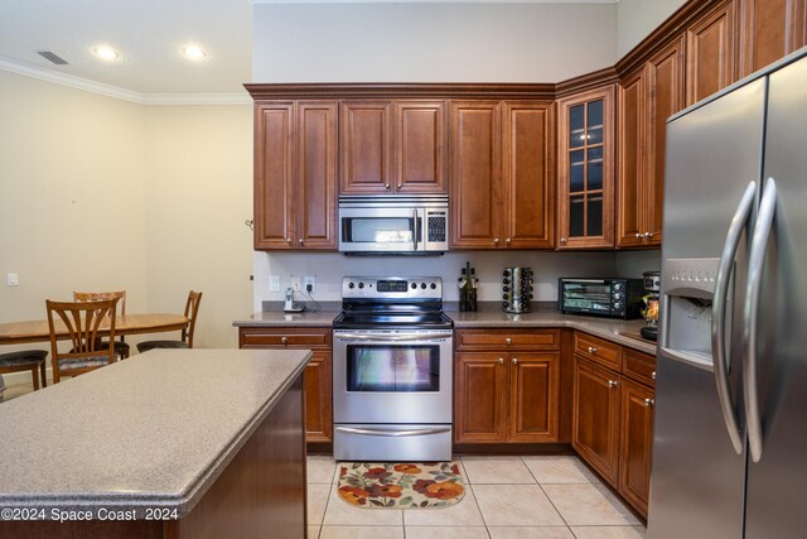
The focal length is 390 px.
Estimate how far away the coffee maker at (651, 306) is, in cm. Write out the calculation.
Edge pixels: (652, 270), (649, 340)
True size ≈ 37.3 cm
Apparent size = sqrt((652 - 649)^2 + (340 - 270)^2) = 70 px
Depth = focal length * true size / apparent size = 390 * 37.3 / 70 = 207.8 cm
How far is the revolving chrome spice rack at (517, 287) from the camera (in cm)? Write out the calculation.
Edge pixels: (517, 266), (517, 313)
True size ≈ 36.2 cm
Apparent size = 313 - 266 = 47 px
Depth = focal length * true size / apparent size = 390 * 36.2 / 47 = 300.4 cm
